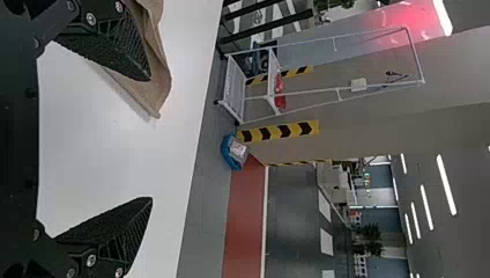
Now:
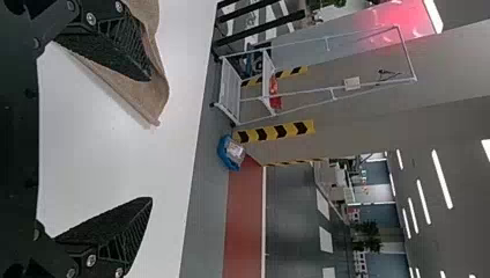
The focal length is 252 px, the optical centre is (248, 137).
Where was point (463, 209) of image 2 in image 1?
[467, 216]
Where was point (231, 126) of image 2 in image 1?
[235, 125]
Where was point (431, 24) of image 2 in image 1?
[440, 27]
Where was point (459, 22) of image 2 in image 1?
[469, 25]
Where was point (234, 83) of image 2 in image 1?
[238, 82]
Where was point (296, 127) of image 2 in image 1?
[300, 128]
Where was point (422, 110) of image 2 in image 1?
[429, 114]
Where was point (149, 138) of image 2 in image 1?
[149, 131]
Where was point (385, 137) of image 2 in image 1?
[390, 140]
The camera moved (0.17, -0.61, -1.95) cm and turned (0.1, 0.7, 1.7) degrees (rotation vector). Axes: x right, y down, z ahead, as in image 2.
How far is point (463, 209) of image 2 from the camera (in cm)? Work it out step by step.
Same point in image 1: (467, 216)
Lens distortion: small
Corrected for the turn = (467, 216) rotated by (-0.1, -0.7, -1.7) degrees = (464, 209)
Disparity in x = 464 - 463 = 1 px, too small to triangulate
Depth ≈ 441.1 cm
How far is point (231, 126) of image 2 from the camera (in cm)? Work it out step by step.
Same point in image 1: (235, 125)
Lens distortion: small
Corrected for the turn = (235, 125) rotated by (-0.1, -0.7, -1.7) degrees = (232, 126)
Disparity in x = 232 - 231 = 1 px, too small to triangulate
Depth ≈ 253.4 cm
